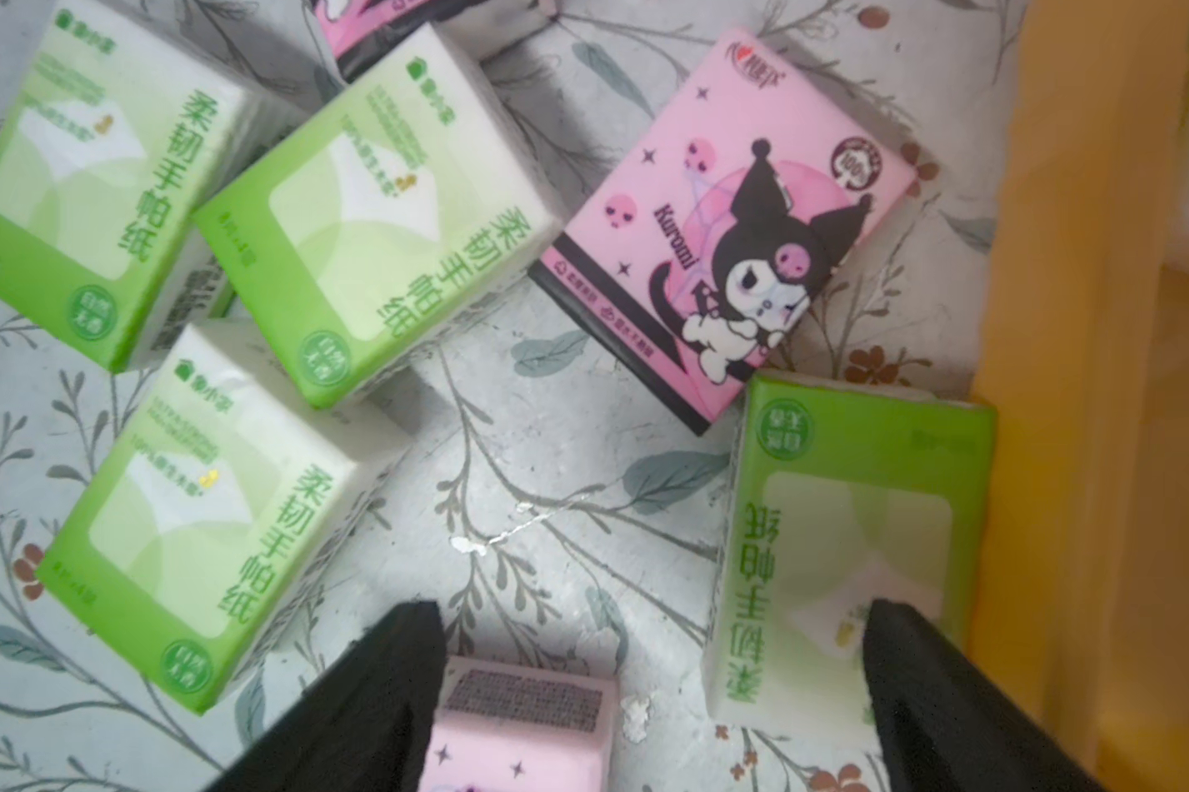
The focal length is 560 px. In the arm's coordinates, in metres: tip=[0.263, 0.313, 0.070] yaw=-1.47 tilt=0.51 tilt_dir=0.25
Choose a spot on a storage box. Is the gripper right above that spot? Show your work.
Storage box: at (1156, 524)
Going straight down, the gripper lands at: (672, 532)
Gap right in the image ≈ 0.122 m
Gap up in the image ≈ 0.006 m
Image right, in the arm's axes = (cos(yaw), sin(yaw)) = (cos(-1.47), sin(-1.47)) = (0.101, -0.995)
Image up, in the arm's axes = (-sin(yaw), cos(yaw)) = (0.995, 0.101)
Move = gap right × image right + gap up × image up = 0.122 × (0.101, -0.995) + 0.006 × (0.995, 0.101) = (0.018, -0.121) m
New position = tip + move = (0.263, 0.313) + (0.018, -0.121) = (0.281, 0.192) m
Distance to move = √(0.018² + (-0.121)²) = 0.122 m
Lined up (within 0.02 m)? 0.122 ≥ 0.02, so no
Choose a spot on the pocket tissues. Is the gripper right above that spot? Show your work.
Pocket tissues: at (376, 211)
Going straight down, the gripper lands at: (672, 532)
Gap right in the image ≈ -0.066 m
Gap up in the image ≈ 0.075 m
Image right, in the arm's axes = (cos(yaw), sin(yaw)) = (cos(-1.47), sin(-1.47)) = (0.101, -0.995)
Image up, in the arm's axes = (-sin(yaw), cos(yaw)) = (0.995, 0.101)
Move = gap right × image right + gap up × image up = -0.066 × (0.101, -0.995) + 0.075 × (0.995, 0.101) = (0.068, 0.073) m
New position = tip + move = (0.263, 0.313) + (0.068, 0.073) = (0.331, 0.386) m
Distance to move = √(0.068² + 0.073²) = 0.100 m
Lined up (within 0.02 m)? 0.100 ≥ 0.02, so no
